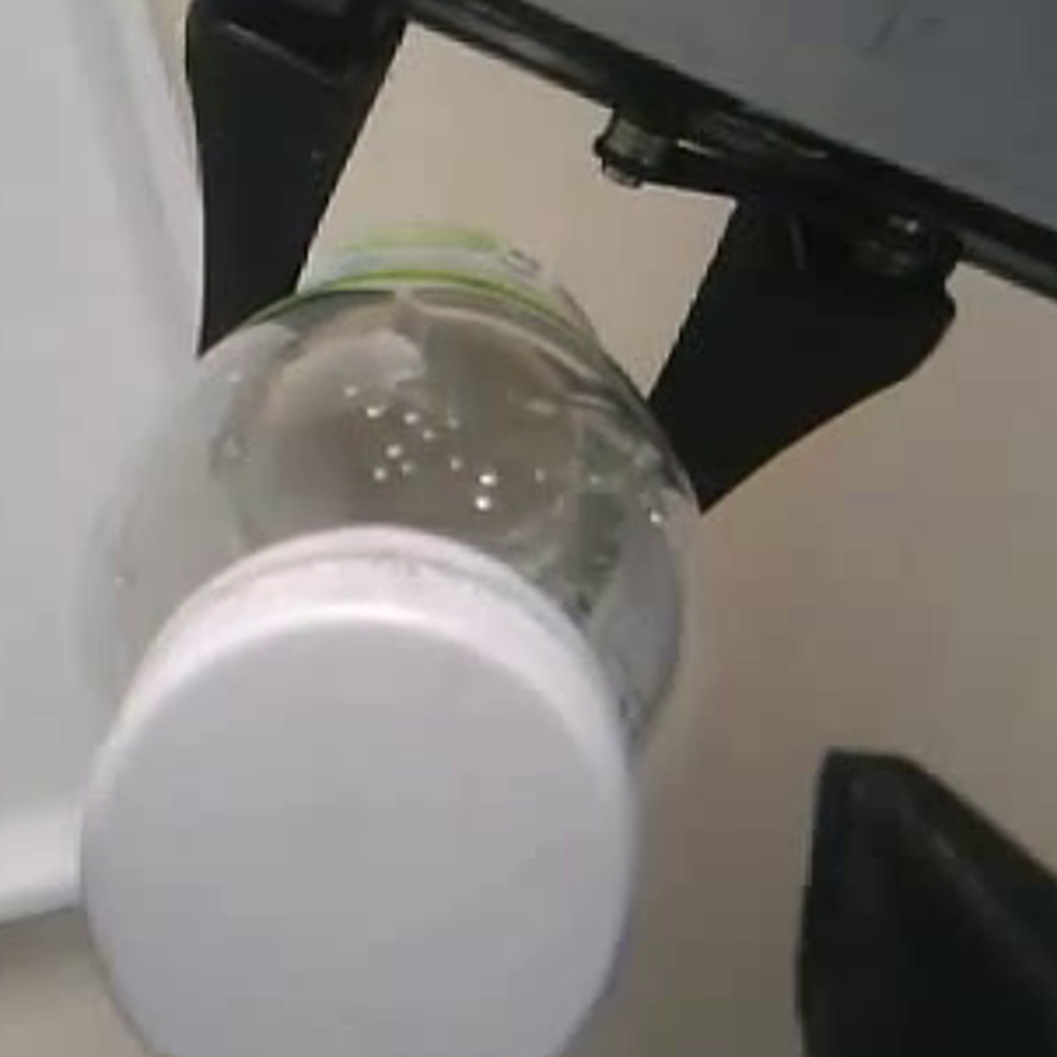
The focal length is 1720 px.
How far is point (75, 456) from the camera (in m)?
0.358
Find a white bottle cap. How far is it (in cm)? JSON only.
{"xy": [362, 810], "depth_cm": 11.7}
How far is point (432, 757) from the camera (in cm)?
11.7
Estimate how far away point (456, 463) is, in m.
0.155
